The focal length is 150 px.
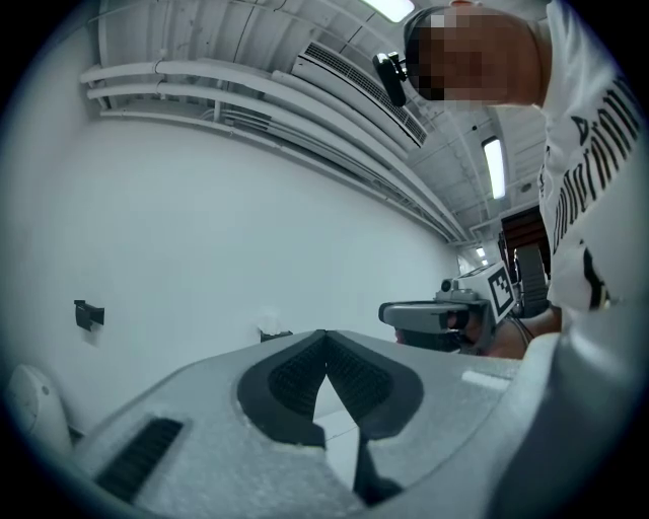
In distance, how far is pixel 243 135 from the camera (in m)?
0.922

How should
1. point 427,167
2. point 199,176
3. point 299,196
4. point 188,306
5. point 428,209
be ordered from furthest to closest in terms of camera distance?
point 428,209, point 427,167, point 299,196, point 199,176, point 188,306

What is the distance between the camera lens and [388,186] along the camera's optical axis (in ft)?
5.407

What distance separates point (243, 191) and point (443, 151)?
2.143 meters

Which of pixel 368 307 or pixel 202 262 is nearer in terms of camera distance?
pixel 202 262

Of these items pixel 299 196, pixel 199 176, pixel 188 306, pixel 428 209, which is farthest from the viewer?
pixel 428 209

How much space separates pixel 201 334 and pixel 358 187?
6.217ft

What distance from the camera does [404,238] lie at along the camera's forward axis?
75.24 inches

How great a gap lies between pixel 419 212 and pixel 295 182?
197.3cm

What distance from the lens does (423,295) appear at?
1.888m

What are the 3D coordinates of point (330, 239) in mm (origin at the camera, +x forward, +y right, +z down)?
(1237, 42, -149)

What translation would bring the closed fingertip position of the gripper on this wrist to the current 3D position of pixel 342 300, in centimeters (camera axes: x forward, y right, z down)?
(105.0, 12.7, 27.9)

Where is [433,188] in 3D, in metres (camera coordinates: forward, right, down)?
(1.907, 1.639, -1.059)

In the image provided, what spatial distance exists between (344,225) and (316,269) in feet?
1.678

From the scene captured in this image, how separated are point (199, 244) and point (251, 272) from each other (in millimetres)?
351

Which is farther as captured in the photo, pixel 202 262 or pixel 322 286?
pixel 322 286

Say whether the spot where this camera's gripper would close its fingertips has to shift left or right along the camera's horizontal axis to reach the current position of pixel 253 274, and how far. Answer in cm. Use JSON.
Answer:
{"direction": "left", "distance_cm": 43.8}

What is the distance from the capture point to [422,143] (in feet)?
3.491

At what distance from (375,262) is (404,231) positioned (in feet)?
2.850

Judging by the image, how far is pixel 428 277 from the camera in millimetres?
2096

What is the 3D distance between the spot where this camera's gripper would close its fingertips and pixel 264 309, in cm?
86.3

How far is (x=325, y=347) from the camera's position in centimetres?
9.9

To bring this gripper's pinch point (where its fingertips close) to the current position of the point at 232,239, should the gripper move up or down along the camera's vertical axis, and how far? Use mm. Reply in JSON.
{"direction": "up", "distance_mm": 164}

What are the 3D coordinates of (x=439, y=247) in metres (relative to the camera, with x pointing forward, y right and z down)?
(2.715, 2.359, -0.209)

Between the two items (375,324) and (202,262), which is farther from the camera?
(375,324)

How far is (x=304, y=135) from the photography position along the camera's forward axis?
3.568 feet

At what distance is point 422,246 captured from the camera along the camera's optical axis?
2.204 m
